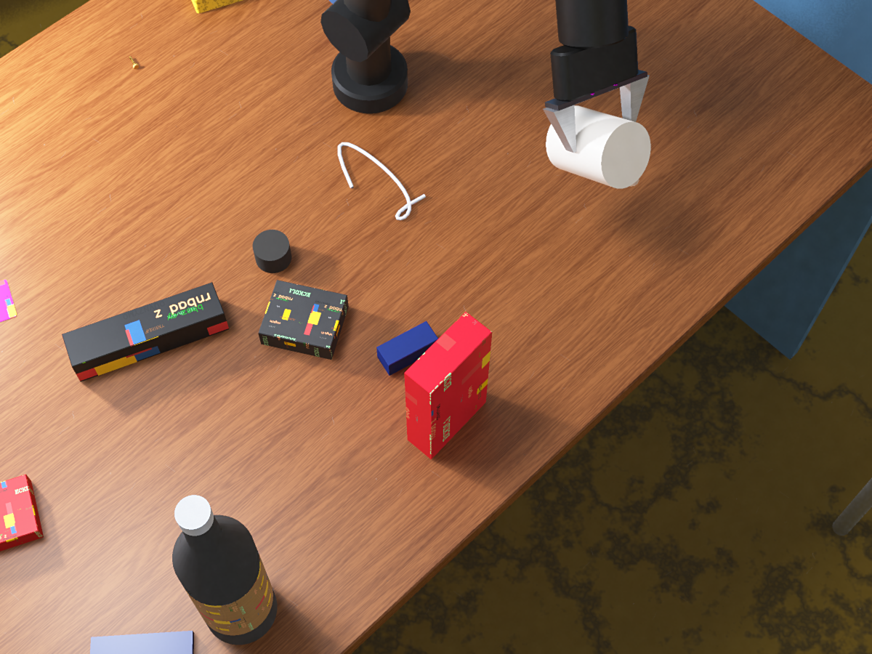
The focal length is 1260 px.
The picture puts the cap located at (272,251) at a depth of 1.49 meters.
Between the box located at (144,332) and the bottle located at (222,573), the object deeper in the scene is the box.
The mug located at (603,149) appears at a camera distance of 1.34 meters.
Looking through the camera, point (400,588) is about 1.33 meters away.
Looking through the camera, point (173,309) is about 1.44 meters away.
Point (280,329) has a depth from the camera of 1.44 meters.
The straight-line distance between the mug located at (603,149) and point (211,624) is 0.63 meters.
